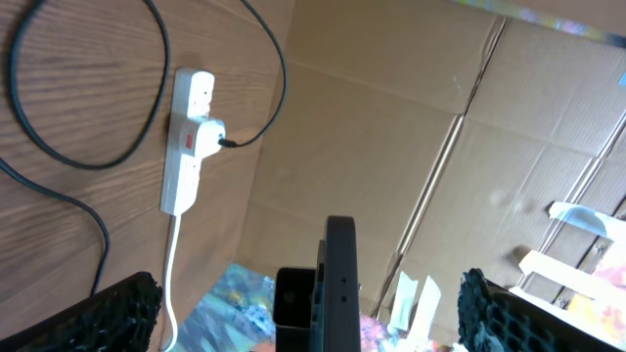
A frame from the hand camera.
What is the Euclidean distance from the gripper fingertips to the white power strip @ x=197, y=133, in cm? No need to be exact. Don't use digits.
Thirty-four centimetres
